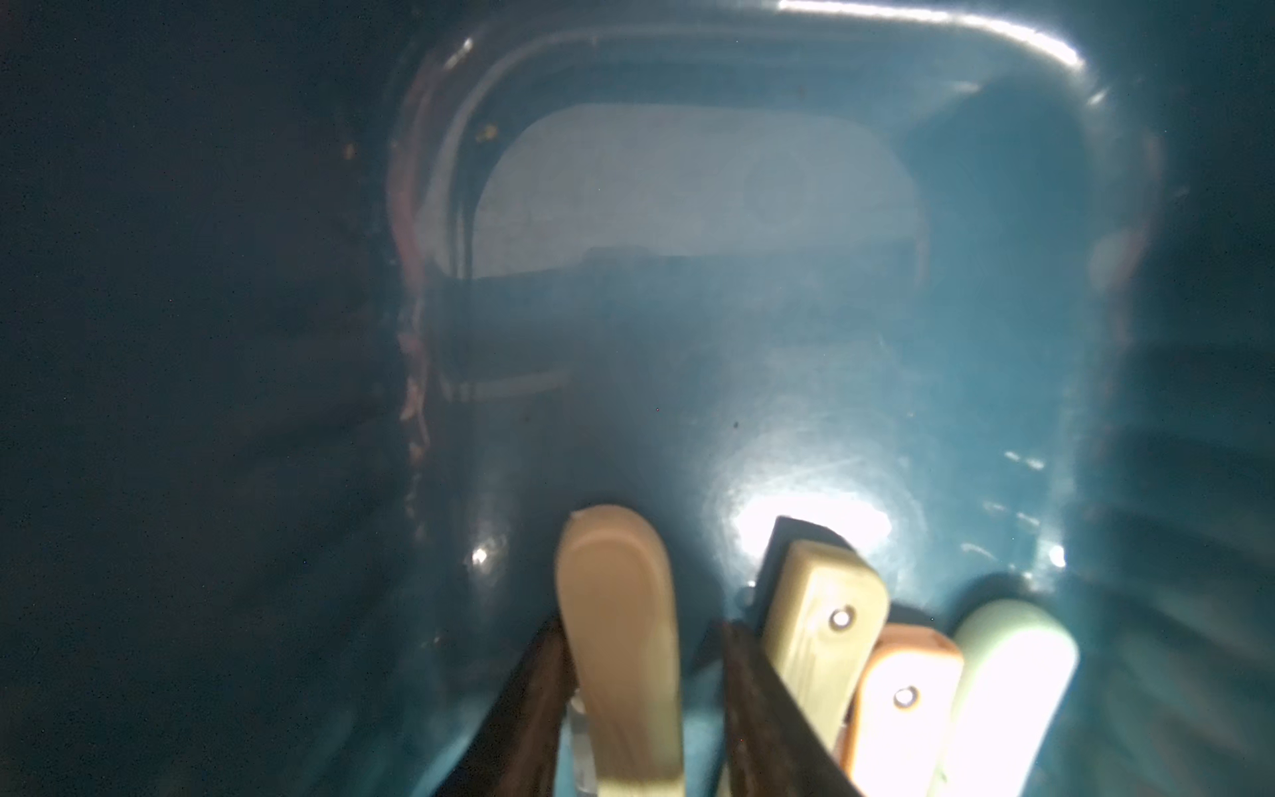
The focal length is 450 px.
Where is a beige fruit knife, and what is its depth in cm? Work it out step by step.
Pixel: (613, 560)
Endpoints: (572, 658), (677, 647)
Size in pixels = √((677 - 572)² + (658 - 647)²) = 106 px
Physical size ≈ 2.0 cm
Distance from the camera = focal length × physical size / size in pixels = 450 × 2.0 / 106 = 8.5 cm
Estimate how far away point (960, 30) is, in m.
0.076
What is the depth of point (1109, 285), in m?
0.085
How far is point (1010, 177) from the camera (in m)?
0.082
